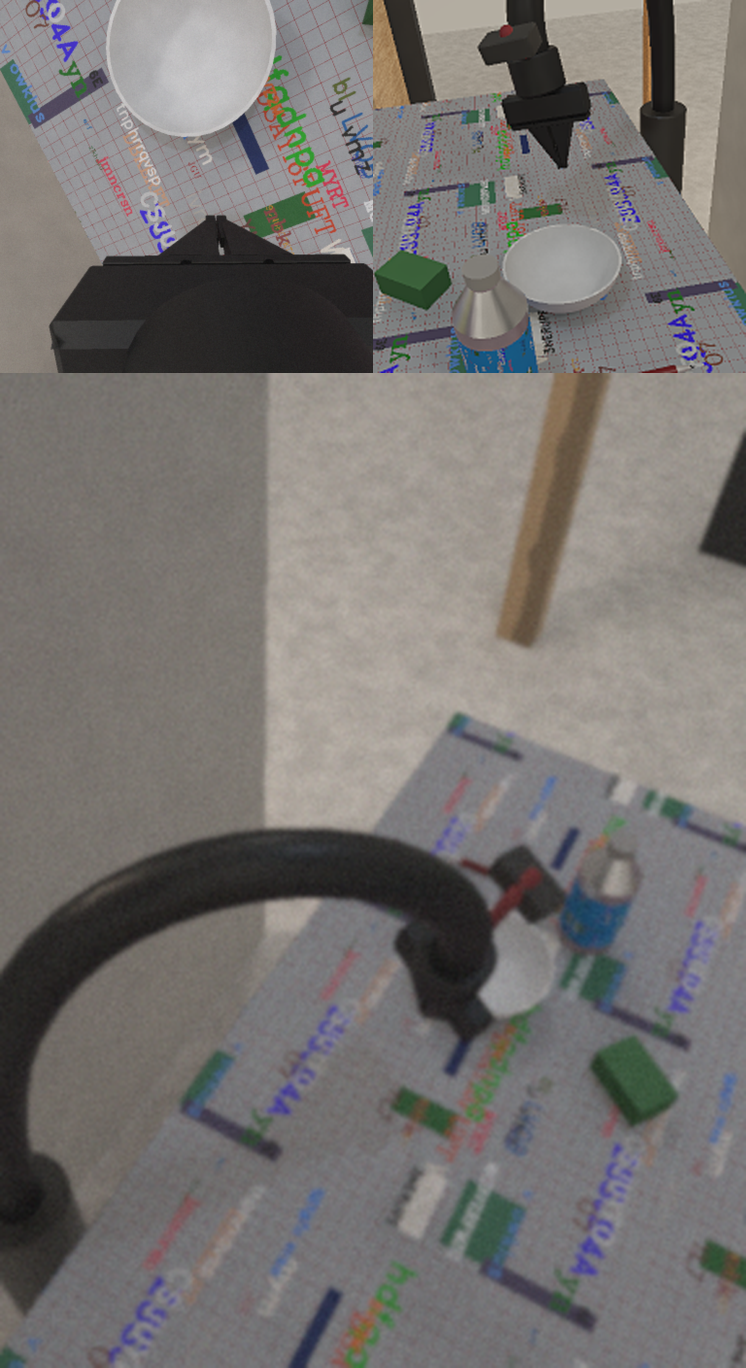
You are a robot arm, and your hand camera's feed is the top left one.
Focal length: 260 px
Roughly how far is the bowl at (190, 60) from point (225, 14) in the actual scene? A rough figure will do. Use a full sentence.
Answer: The bowl at (190, 60) and point (225, 14) are 0.05 metres apart.
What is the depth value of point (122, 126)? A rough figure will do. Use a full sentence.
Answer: Point (122, 126) has a depth from the camera of 0.28 metres.
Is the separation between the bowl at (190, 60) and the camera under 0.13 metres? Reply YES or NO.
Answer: NO
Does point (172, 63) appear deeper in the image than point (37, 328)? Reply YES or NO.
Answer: NO
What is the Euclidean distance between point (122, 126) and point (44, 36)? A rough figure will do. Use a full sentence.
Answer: Point (122, 126) and point (44, 36) are 0.12 metres apart.
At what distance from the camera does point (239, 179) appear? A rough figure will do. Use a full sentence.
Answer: The range from the camera to point (239, 179) is 0.26 metres.
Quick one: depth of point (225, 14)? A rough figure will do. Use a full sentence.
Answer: The range from the camera to point (225, 14) is 0.23 metres.
